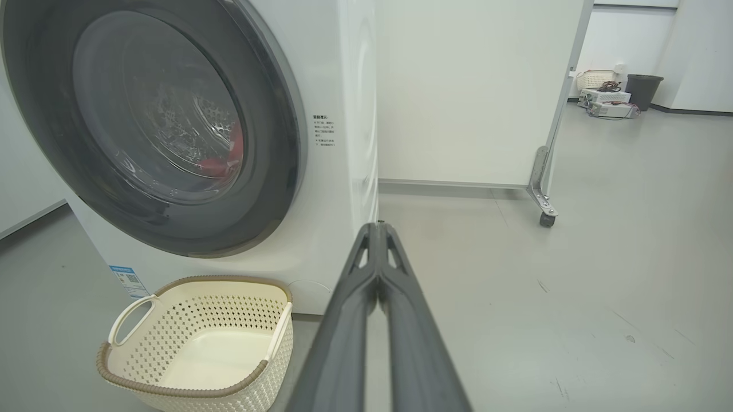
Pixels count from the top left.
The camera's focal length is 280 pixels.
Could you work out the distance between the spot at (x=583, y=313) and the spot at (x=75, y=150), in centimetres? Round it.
Somewhere around 102 cm.
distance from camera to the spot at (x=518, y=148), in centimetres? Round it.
92 cm from the camera.
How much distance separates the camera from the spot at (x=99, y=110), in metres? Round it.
That's 0.43 m.
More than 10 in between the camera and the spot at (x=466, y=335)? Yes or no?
yes
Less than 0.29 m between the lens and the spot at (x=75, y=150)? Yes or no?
no
